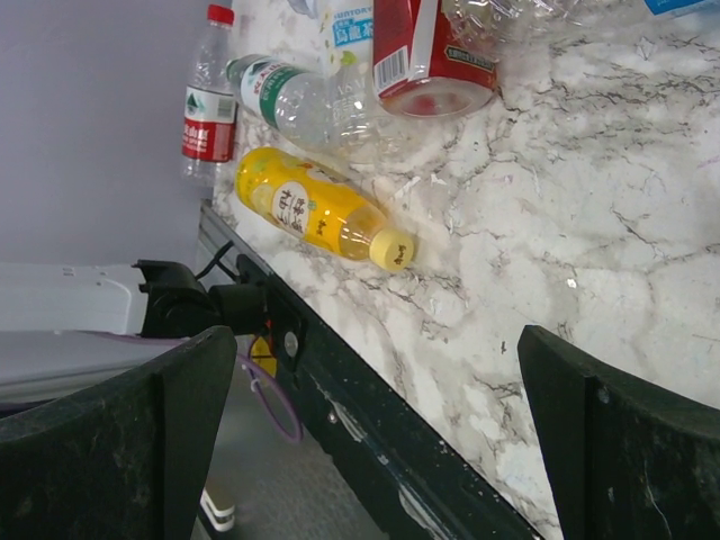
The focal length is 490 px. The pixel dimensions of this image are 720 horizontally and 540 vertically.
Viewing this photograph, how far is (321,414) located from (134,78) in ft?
1.735

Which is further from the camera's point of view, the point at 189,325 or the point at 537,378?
the point at 189,325

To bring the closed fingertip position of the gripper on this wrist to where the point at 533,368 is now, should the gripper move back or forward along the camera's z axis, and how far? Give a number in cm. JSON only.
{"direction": "back", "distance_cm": 2.0}

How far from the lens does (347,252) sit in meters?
0.385

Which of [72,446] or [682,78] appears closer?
[72,446]

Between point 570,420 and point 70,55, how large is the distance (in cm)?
75.2

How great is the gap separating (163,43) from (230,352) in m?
0.684

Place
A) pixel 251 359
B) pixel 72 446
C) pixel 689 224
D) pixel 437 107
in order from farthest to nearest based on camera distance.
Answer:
pixel 251 359, pixel 437 107, pixel 689 224, pixel 72 446

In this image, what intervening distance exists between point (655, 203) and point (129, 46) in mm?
692

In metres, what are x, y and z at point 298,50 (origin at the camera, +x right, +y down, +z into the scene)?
(-0.064, -0.234, 0.524)

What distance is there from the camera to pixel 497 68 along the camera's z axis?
0.302 metres

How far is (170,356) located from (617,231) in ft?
0.722

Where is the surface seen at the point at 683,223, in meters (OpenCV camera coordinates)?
(0.151, -0.022, 0.215)

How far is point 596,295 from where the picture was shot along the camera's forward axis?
0.829ft

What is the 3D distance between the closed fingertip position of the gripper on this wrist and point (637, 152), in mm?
175

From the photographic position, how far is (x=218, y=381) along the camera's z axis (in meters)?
0.138

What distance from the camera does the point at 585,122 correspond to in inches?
10.01

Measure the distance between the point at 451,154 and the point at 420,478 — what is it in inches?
9.89

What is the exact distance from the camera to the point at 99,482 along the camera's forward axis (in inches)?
3.31

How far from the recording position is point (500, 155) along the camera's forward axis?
30.4 centimetres

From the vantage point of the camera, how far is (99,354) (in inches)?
32.66

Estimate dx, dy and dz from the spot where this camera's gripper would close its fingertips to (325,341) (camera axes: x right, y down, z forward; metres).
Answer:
(-0.038, 0.054, 0.352)

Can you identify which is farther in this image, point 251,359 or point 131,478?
point 251,359

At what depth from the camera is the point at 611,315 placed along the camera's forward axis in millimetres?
246

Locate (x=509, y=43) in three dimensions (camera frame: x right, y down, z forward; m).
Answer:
(0.090, -0.136, 0.287)

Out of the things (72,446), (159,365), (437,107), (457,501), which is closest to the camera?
(72,446)

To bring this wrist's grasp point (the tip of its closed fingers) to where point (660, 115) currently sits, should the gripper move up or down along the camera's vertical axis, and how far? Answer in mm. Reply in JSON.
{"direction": "up", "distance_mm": 93}
